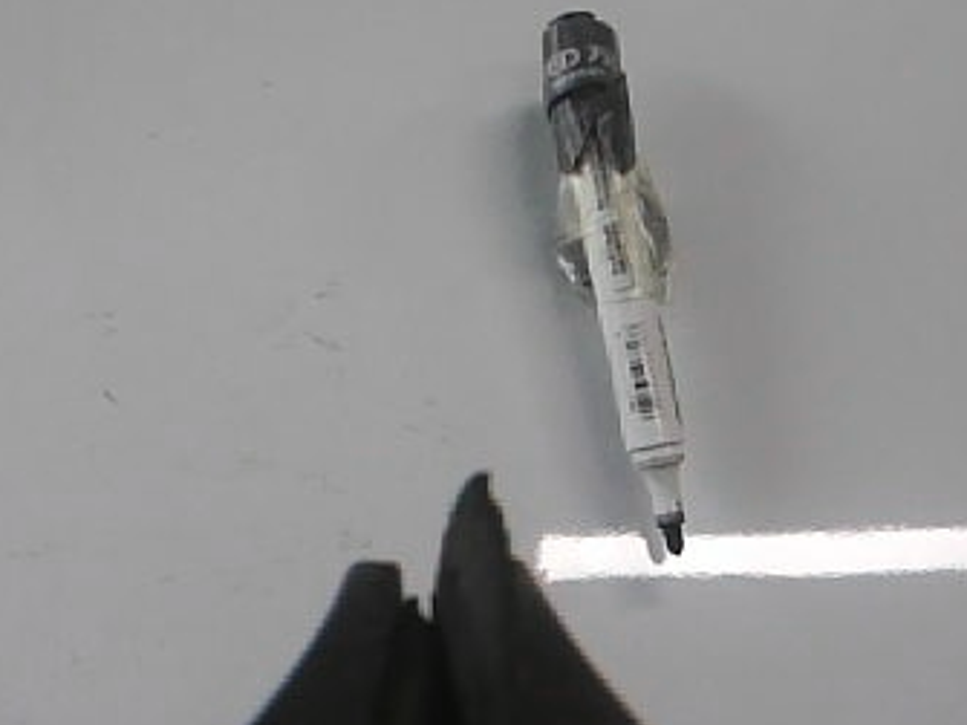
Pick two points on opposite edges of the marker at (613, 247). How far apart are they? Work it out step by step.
True span ≈ 11.4 cm
Opposite edges: (590, 13), (635, 467)
Apparent span = sqrt((635 - 590)^2 + (467 - 13)^2) = 456 px
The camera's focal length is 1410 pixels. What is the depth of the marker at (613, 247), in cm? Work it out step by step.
Depth = focal length * true span / apparent span = 1410 * 11.4 / 456 = 35.2 cm
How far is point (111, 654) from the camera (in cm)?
35.0
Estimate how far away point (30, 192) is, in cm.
37.5
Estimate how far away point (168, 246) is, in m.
0.372
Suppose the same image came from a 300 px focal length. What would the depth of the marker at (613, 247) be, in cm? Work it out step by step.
Depth = focal length * true span / apparent span = 300 * 11.4 / 456 = 7.5 cm
